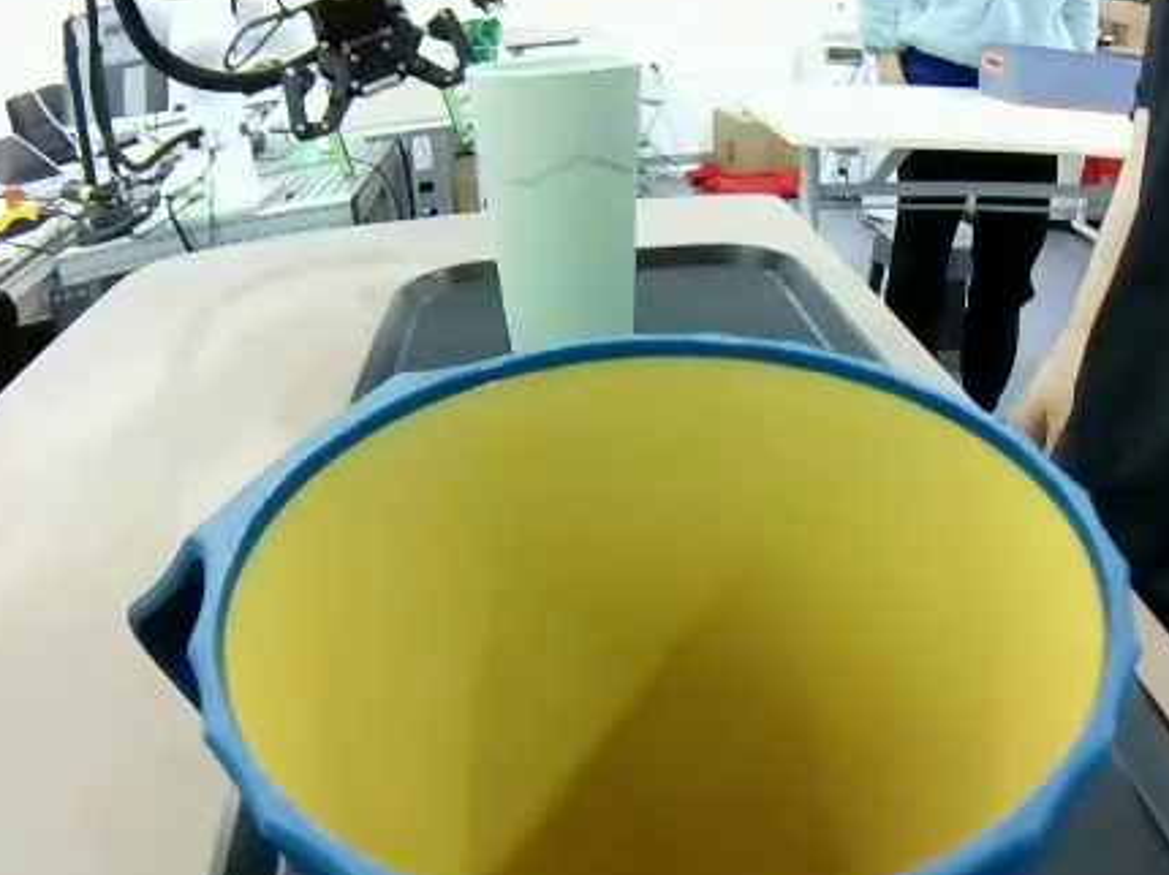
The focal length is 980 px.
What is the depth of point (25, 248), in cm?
148.2
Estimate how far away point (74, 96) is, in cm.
172.5
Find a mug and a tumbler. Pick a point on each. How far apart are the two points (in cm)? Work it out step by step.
Mug: at (651, 686), depth ≈ 13.5 cm
Tumbler: at (558, 194), depth ≈ 44.6 cm
Gap across the image ≈ 19.5 cm
Depth gap = 44.6 - 13.5 = 31.1 cm
Total distance = √(gap across the image² + depth gap²) = √(19.5² + 31.1²) = 36.7 cm
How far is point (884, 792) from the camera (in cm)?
12.5
